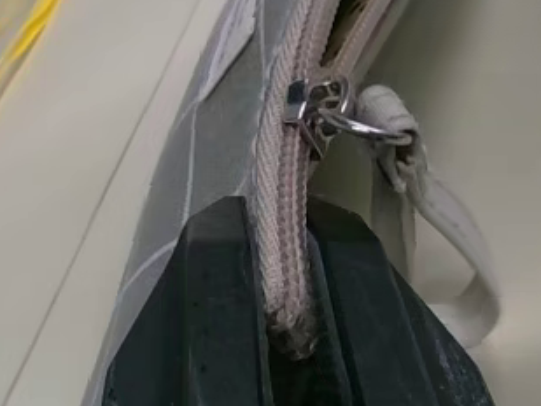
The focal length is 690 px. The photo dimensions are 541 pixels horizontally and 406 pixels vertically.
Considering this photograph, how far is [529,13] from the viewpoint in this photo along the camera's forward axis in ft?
0.611

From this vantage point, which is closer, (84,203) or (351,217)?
(351,217)

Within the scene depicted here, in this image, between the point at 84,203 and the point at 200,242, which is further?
the point at 84,203

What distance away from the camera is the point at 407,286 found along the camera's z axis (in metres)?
0.075

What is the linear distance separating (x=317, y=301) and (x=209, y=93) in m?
0.073

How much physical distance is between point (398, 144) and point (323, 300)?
40 millimetres

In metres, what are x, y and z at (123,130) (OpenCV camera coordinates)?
(-0.066, -0.033, 0.309)

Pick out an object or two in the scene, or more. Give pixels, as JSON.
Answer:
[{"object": "pale loop strap", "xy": [450, 247]}]

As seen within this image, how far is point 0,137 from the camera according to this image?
41.7 cm

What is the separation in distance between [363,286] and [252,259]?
0.012 m

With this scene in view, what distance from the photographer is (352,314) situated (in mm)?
70

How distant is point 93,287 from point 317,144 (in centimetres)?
17.2

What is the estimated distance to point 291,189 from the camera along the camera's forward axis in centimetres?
8.3

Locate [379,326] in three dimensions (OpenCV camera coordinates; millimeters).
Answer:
(10, 12, 69)

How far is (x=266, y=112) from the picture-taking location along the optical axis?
9.0cm

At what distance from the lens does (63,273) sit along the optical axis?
0.860ft

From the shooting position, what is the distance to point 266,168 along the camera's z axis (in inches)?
3.34
